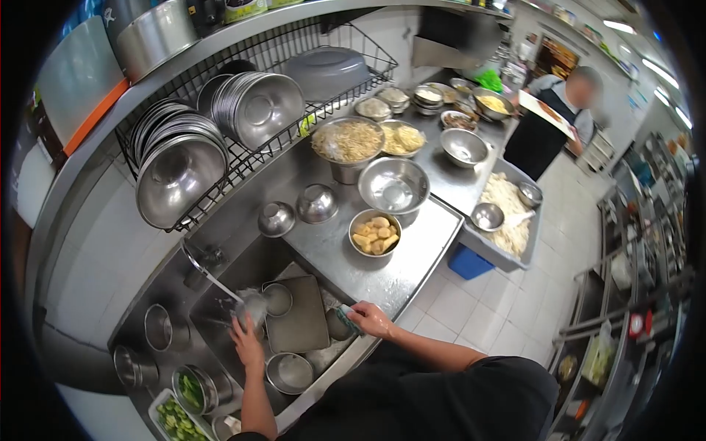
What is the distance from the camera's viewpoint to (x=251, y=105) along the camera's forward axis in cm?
38.9

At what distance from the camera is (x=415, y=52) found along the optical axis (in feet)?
3.641

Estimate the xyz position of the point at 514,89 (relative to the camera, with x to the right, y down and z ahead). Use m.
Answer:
(1.519, -1.185, 1.527)

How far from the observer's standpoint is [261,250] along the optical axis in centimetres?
91.4

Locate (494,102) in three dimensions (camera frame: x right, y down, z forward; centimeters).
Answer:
(87.7, -70.3, 111.8)

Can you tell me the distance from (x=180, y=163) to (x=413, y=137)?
815 mm

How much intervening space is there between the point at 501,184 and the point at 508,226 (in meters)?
0.278

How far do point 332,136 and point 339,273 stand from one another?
1.516ft

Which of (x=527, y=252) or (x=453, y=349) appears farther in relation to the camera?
(x=527, y=252)

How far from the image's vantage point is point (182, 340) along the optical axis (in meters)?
0.547

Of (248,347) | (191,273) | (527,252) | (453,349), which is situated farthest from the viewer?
(527,252)

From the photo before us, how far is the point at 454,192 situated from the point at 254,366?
963 mm

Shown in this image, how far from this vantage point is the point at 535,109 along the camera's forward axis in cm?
84.9

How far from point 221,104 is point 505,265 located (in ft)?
3.754

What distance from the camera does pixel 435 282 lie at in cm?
155.0

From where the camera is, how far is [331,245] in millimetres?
790

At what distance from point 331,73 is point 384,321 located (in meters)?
0.652

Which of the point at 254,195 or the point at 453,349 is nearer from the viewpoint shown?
the point at 453,349

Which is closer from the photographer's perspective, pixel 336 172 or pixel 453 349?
pixel 453 349

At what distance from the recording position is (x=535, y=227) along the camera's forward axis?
0.930m

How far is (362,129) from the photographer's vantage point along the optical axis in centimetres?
80.0

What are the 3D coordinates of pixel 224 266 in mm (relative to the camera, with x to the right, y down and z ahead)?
(-491, 201, 722)

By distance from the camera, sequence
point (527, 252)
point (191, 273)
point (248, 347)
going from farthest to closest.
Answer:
point (527, 252) → point (191, 273) → point (248, 347)
